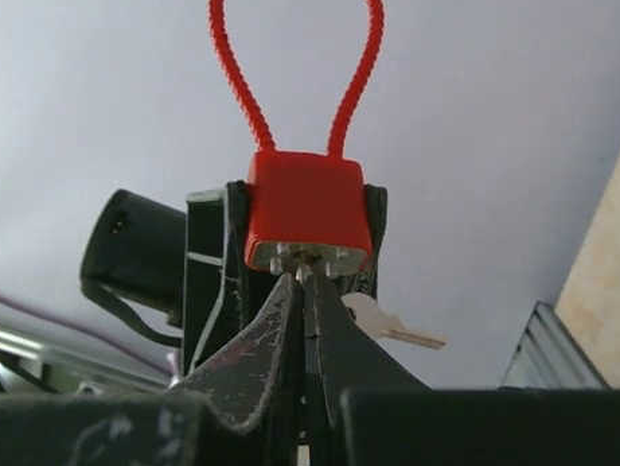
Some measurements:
Prompt: Compared with point 125,92, is point 293,194 farther from the camera? Answer yes or no.
Response: no

Prompt: How far off is point 266,255 from point 542,164 in cm?
Response: 67.7 centimeters

Prompt: For my depth test, please say which of point 266,255 and point 542,164 is the farther object.
Response: point 542,164

Prompt: camera distance: point 121,271 less than point 467,299? Answer yes or no.
Response: yes

Prompt: Find the distance between point 201,38 and the camera. Report lengths in cm.
Response: 74.7 centimeters

